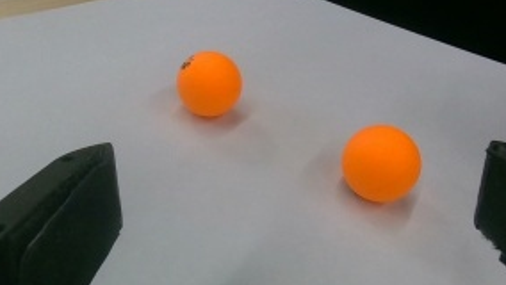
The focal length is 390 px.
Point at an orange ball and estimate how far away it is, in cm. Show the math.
Pixel: (380, 155)
Endpoints: (342, 163), (419, 163)
Span in pixels = 419 - 342 = 77 px
Real span ≈ 3.7 cm
Distance = focal length · real span / span in pixels = 390 · 3.7 / 77 = 18.7 cm
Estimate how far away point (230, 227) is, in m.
0.18
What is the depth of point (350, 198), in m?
0.21
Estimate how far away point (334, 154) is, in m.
0.24
